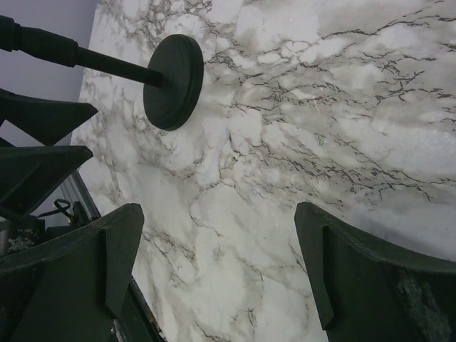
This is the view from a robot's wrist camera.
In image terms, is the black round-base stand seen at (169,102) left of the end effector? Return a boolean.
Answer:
True
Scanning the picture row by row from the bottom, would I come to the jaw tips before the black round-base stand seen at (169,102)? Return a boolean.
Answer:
True
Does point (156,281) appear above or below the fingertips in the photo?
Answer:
Below
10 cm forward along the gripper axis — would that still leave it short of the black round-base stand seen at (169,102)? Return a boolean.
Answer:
True
